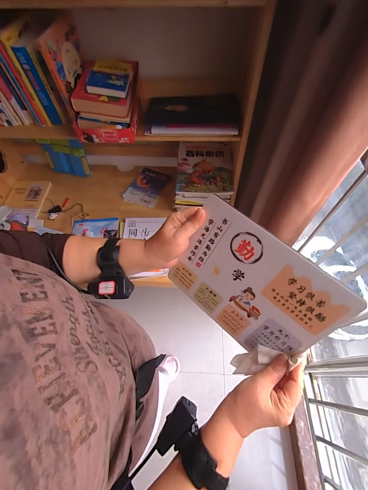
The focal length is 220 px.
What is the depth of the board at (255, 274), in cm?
32.8
